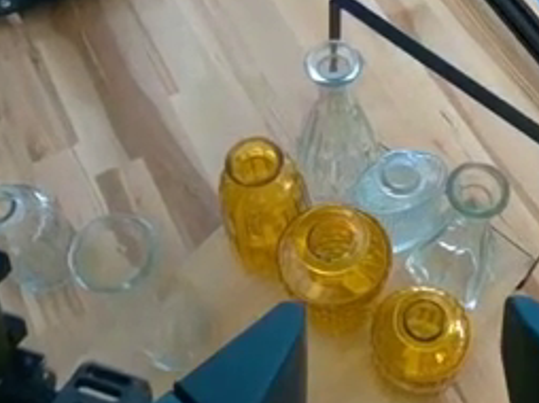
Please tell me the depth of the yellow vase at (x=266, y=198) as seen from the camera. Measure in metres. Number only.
0.432
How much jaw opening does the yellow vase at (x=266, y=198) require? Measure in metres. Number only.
0.050
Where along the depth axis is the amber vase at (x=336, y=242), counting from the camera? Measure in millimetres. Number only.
419
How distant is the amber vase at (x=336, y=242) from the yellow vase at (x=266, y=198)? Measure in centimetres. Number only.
5.3
